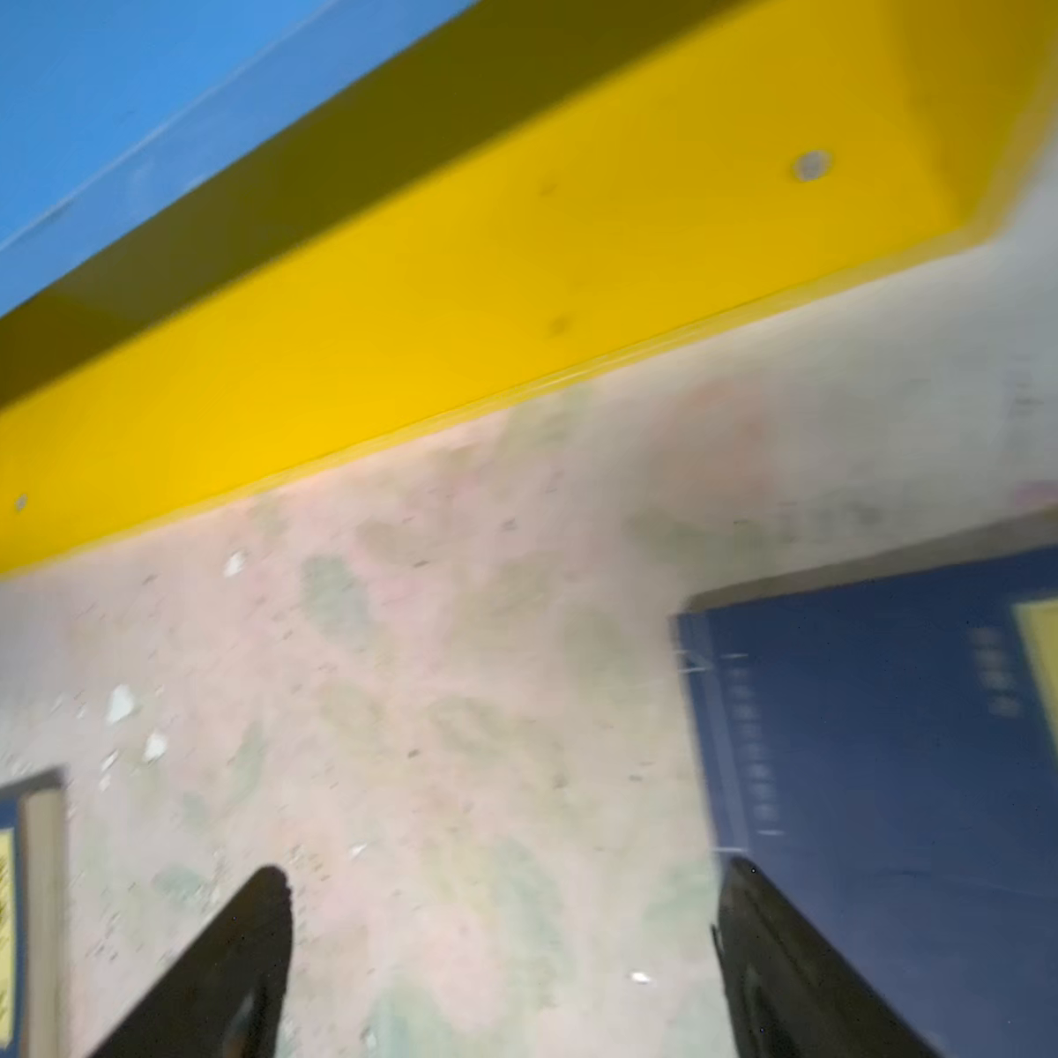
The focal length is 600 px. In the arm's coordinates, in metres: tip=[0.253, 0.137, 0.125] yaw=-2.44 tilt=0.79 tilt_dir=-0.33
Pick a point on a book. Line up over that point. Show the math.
Book: pixel (1011, 751)
Where the gripper would land: (649, 781)
Offset right in the image ≈ 0.092 m
Offset up in the image ≈ 0.015 m
Image right, in the arm's axes = (cos(yaw), sin(yaw)) = (cos(-2.44), sin(-2.44)) = (-0.764, -0.645)
Image up, in the arm's axes = (-sin(yaw), cos(yaw)) = (0.645, -0.764)
Move = offset right × image right + offset up × image up = 0.092 × (-0.764, -0.645) + 0.015 × (0.645, -0.764) = (-0.061, -0.071) m
Target = tip + move = (0.253, 0.137) + (-0.061, -0.071) = (0.192, 0.066) m
Distance to move = √((-0.061)² + (-0.071)²) = 0.094 m
Lined up to begin with (within 0.02 m)? 0.094 ≥ 0.02, so no
